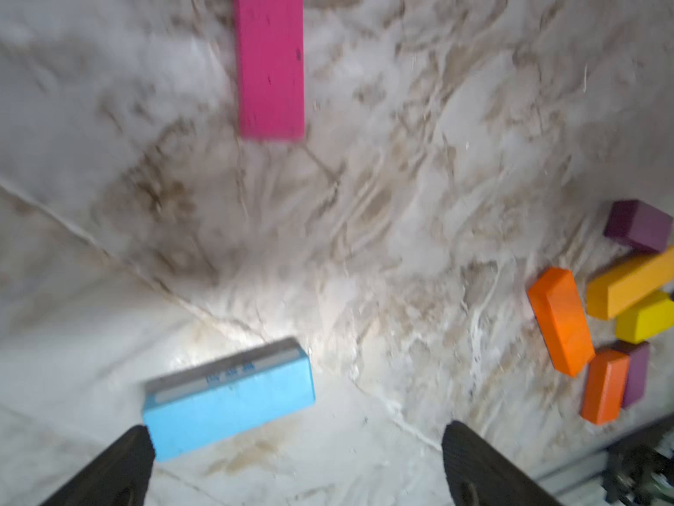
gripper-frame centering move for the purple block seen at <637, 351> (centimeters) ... 31 right and 9 down
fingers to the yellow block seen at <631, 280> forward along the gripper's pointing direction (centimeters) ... 15
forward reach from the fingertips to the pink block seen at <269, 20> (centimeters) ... 10
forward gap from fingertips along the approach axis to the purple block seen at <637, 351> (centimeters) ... 15
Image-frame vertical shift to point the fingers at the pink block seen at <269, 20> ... up
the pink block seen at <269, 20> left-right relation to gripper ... left
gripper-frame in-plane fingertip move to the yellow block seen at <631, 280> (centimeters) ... 28 right and 3 down
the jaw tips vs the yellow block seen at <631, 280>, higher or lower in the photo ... lower
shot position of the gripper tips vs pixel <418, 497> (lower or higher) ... higher
